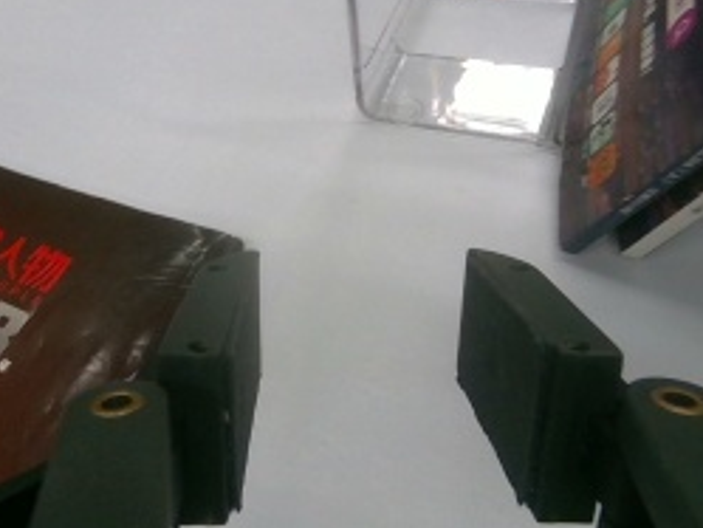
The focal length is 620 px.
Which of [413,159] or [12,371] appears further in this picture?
[413,159]

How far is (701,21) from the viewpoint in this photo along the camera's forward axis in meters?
0.185

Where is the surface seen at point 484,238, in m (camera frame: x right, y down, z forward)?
(0.048, -0.009, 0.226)

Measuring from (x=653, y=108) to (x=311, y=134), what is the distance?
132mm

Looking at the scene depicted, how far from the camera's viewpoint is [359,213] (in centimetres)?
23.8

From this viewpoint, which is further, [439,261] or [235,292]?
[439,261]

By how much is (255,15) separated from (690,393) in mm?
304

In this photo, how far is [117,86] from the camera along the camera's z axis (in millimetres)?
298

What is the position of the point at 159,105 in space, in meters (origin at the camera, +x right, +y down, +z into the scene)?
(-0.092, -0.075, 0.285)

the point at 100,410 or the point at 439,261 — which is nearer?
the point at 100,410

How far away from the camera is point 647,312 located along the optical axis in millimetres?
204

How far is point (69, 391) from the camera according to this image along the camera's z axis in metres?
0.197

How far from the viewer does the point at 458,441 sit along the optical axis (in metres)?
0.184

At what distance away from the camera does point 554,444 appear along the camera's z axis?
7.5cm

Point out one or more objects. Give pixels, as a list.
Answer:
- clear acrylic holder [458, 46]

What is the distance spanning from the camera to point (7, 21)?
1.122ft

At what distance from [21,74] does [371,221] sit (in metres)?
0.214

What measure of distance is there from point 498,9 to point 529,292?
25.6cm
